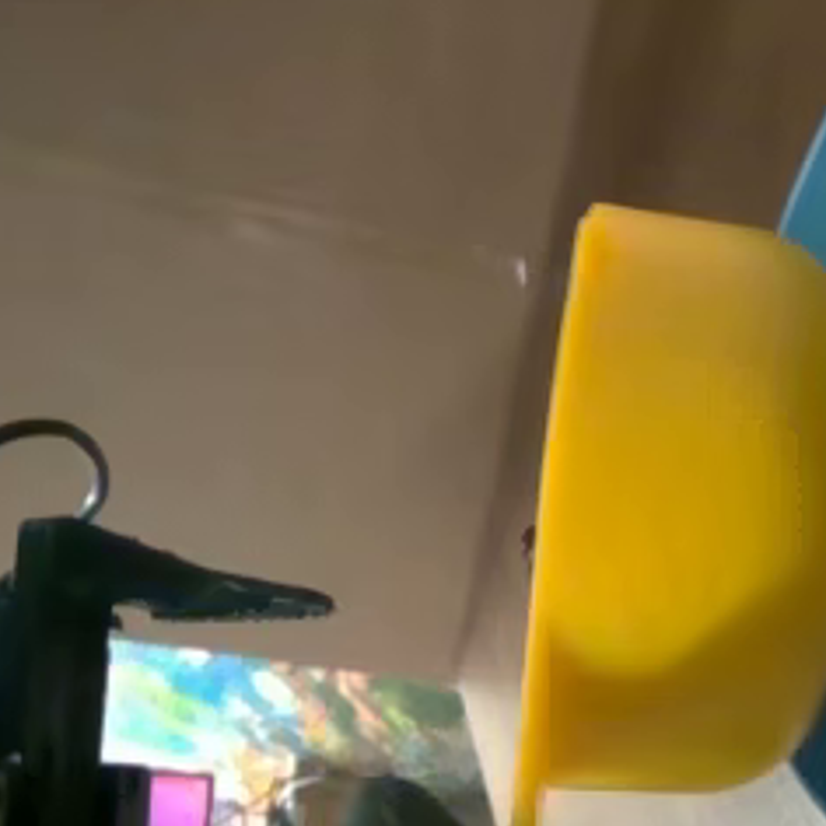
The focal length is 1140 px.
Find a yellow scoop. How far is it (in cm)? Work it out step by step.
Pixel: (708, 393)
Endpoints: (676, 788), (725, 224)
Span in the image = √((725 − 676)² + (788 − 224)²) = 566 px
Actual span ≈ 5.5 cm
Depth = focal length × actual span / span in the image = 1140 × 5.5 / 566 = 11.1 cm
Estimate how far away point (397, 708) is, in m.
2.67
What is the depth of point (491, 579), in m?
1.00
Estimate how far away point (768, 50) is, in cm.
56.0
